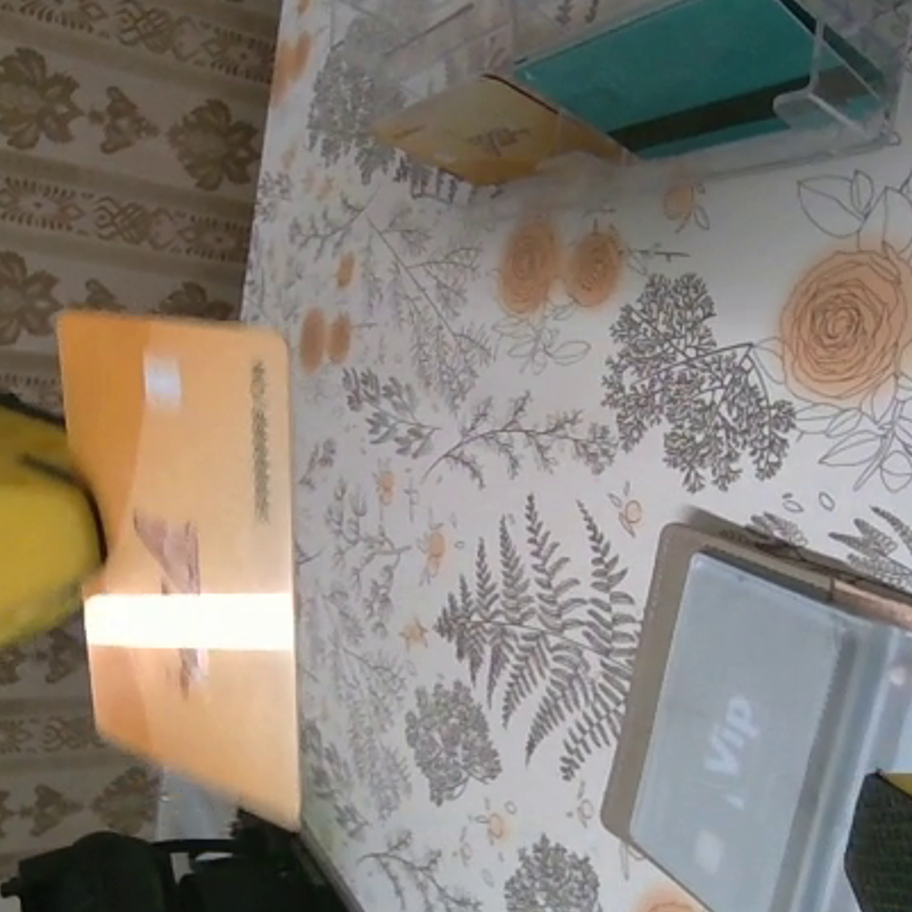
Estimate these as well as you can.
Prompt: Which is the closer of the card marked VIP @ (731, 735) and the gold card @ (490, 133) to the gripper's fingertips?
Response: The card marked VIP.

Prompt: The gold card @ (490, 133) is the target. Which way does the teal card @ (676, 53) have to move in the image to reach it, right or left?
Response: Left.

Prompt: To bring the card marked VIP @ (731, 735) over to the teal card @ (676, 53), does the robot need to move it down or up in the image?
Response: Up.

